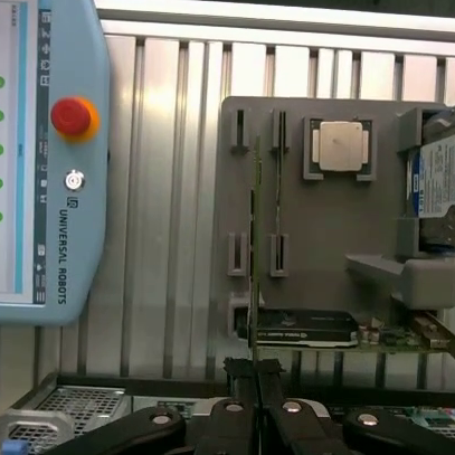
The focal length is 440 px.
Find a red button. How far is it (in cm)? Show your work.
Location: (70, 114)
Edges: (50, 116), (91, 116)
Size in the image = 91 − 50 = 41 px
Actual size ≈ 3.0 cm
Distance from the camera = focal length × actual size / size in the image = 440 × 3.0 / 41 = 32.2 cm
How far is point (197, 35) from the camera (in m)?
0.401
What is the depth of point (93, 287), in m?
0.402
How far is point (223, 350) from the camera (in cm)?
40.7
